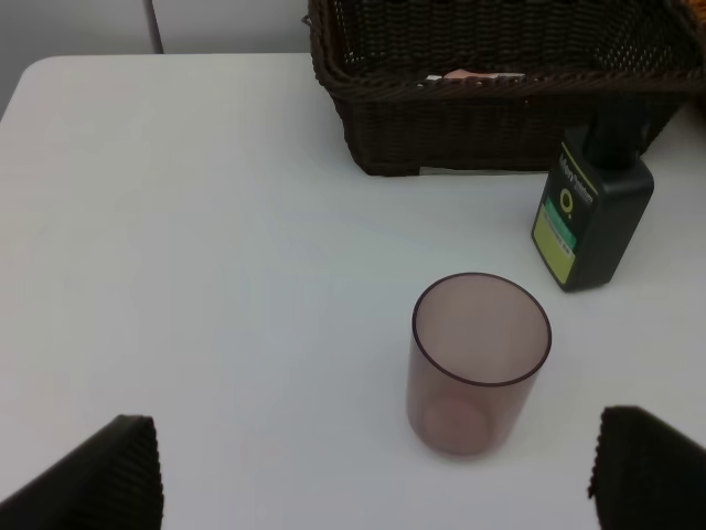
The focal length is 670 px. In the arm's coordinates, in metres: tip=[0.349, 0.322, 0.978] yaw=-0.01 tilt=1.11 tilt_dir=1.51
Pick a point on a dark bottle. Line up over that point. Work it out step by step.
Dark bottle: at (591, 215)
Going straight down, the gripper lands: below the picture
Offset right in the picture ~ 0.154 m
Offset up in the picture ~ 0.228 m
Picture right, in the arm's axes = (cos(yaw), sin(yaw)) = (cos(-0.01), sin(-0.01)) = (1.000, -0.010)
Picture up, in the arm's axes = (-sin(yaw), cos(yaw)) = (0.010, 1.000)
Move = offset right * picture right + offset up * picture up = 0.154 * (1.000, -0.010) + 0.228 * (0.010, 1.000) = (0.156, 0.226) m
New position = tip + move = (0.349, 0.322) + (0.156, 0.226) = (0.505, 0.548) m
Distance to move = sqrt(0.156**2 + 0.226**2) = 0.275 m
Lined up before the move (within 0.02 m)? 0.275 >= 0.02, so no
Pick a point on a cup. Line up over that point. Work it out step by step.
Cup: at (478, 362)
Going straight down, the gripper lands: below the picture
Offset right in the picture ~ 0.089 m
Offset up in the picture ~ 0.156 m
Picture right, in the arm's axes = (cos(yaw), sin(yaw)) = (cos(-0.01), sin(-0.01)) = (1.000, -0.010)
Picture up, in the arm's axes = (-sin(yaw), cos(yaw)) = (0.010, 1.000)
Move = offset right * picture right + offset up * picture up = 0.089 * (1.000, -0.010) + 0.156 * (0.010, 1.000) = (0.091, 0.155) m
New position = tip + move = (0.349, 0.322) + (0.091, 0.155) = (0.440, 0.477) m
Distance to move = sqrt(0.091**2 + 0.155**2) = 0.180 m
Lined up before the move (within 0.02 m)? 0.180 >= 0.02, so no
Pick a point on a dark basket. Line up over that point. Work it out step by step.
Dark basket: at (496, 99)
Going straight down, the gripper lands: below the picture
Offset right in the picture ~ 0.110 m
Offset up in the picture ~ 0.333 m
Picture right, in the arm's axes = (cos(yaw), sin(yaw)) = (cos(-0.01), sin(-0.01)) = (1.000, -0.010)
Picture up, in the arm's axes = (-sin(yaw), cos(yaw)) = (0.010, 1.000)
Move = offset right * picture right + offset up * picture up = 0.110 * (1.000, -0.010) + 0.333 * (0.010, 1.000) = (0.113, 0.332) m
New position = tip + move = (0.349, 0.322) + (0.113, 0.332) = (0.462, 0.654) m
Distance to move = sqrt(0.113**2 + 0.332**2) = 0.351 m
Lined up before the move (within 0.02 m)? 0.351 >= 0.02, so no
